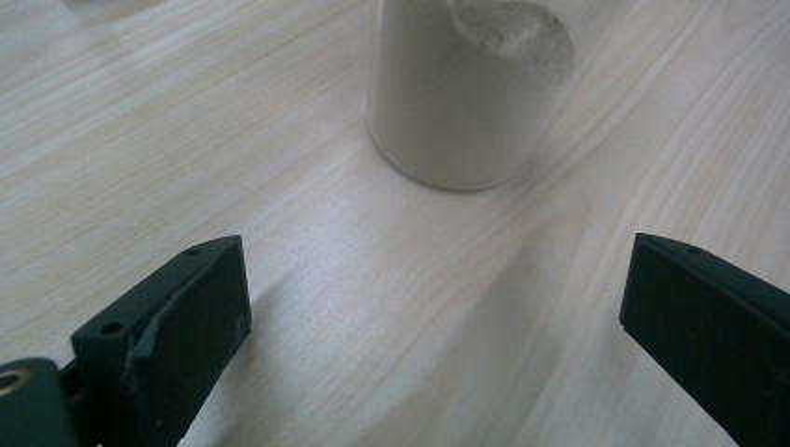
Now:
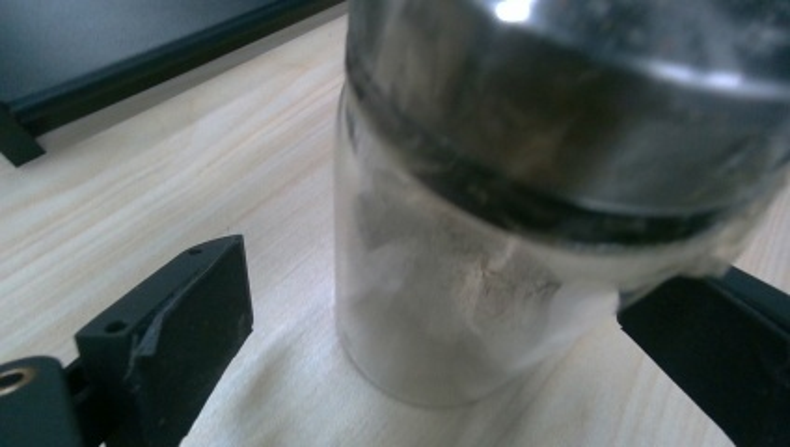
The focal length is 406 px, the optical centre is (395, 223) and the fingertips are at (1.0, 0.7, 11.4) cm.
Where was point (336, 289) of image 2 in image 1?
[368, 103]
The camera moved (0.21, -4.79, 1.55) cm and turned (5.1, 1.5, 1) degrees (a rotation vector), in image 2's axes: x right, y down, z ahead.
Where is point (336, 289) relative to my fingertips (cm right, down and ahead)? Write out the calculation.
Match in image 1: (368, 103)
Lens distortion: small
With the camera's turn undone = (368, 103) rotated by (-5.1, -1.5, -1) degrees = (356, 142)
Parallax in y = 142 - 289 = -147 px
Pixels from centre = 142 - 223 = -81 px
Depth = (focal length * move down - pixels from centre * move ahead) / parallax = (406 * (-4.79) - (-81) * 1.55) / (-147) = (-1944.74 - (-125.55)) / (-147) = -1819.19 / (-147) = 12.4 cm
Right of the camera = (x - centre x) * depth / focal length = (336 - 395) * 12.4 / 406 = -1.8 cm
Down from the camera = (y - centre y) * depth / focal length = (289 - 223) * 12.4 / 406 = 2.0 cm
Offset = (right, down, depth) - fingertips = (-1.8, 2.0, 12.4) - (1.0, 0.7, 11.4) = (-2.8, 1.3, 1.0) cm
Would closing now pinch that exact spot? maybe
